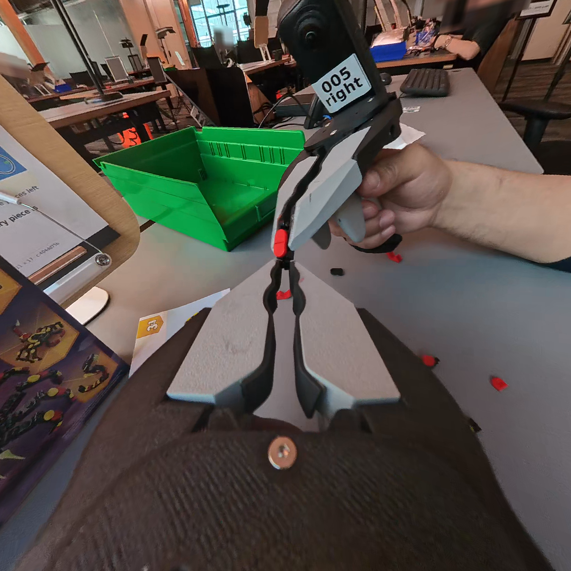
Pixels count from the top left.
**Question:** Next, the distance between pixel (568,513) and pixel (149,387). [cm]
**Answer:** 22.1 centimetres

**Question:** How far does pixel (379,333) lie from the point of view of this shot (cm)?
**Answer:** 8.3 centimetres

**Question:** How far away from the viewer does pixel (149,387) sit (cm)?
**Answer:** 6.6 centimetres

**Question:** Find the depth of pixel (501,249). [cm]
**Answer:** 24.8 centimetres

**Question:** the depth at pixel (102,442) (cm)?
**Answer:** 5.5 centimetres

